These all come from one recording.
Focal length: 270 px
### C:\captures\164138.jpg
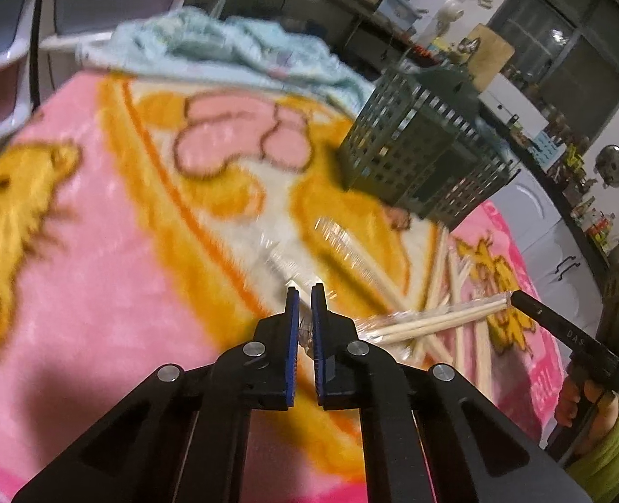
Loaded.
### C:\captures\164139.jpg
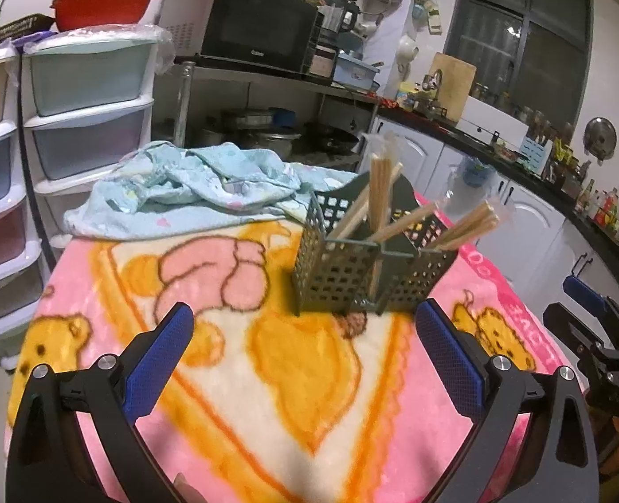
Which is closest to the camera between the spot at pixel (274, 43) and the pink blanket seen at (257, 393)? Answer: the pink blanket seen at (257, 393)
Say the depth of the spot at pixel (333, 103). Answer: 148.0 cm
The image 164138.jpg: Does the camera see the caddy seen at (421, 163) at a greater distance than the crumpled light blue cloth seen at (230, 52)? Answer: no
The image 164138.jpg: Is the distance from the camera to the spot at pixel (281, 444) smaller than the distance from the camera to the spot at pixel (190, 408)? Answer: no
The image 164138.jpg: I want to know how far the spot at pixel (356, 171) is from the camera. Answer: 24.3 cm
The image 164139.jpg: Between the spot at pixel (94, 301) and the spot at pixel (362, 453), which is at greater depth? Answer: the spot at pixel (94, 301)
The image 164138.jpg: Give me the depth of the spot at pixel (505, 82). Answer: 123.2 cm
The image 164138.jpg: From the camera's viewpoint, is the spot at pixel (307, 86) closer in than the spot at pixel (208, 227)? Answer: no
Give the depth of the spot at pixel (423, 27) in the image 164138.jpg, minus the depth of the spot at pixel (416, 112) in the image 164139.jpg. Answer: -48.8 cm
